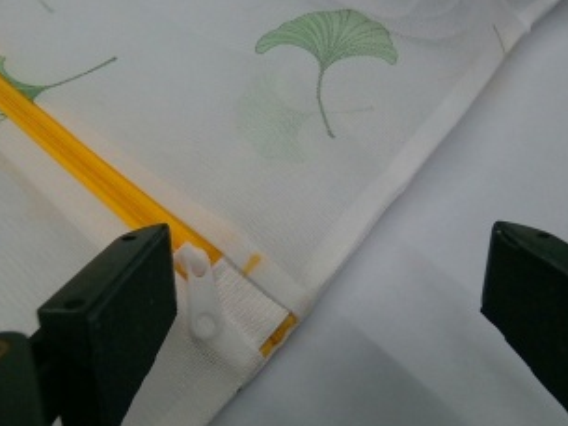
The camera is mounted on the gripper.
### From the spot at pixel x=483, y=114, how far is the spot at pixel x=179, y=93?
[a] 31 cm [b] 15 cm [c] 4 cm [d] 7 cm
b

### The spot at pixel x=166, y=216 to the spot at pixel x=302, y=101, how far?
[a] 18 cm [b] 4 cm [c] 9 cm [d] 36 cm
c

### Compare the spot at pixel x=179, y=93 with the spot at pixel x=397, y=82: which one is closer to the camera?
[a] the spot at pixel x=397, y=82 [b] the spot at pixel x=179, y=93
b

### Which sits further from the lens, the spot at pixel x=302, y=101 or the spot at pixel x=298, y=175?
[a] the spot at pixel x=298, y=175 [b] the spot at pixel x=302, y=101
b

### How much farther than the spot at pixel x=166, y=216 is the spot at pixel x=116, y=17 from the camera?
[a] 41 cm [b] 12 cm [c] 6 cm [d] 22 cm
c

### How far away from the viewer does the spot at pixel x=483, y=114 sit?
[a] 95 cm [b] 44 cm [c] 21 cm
c

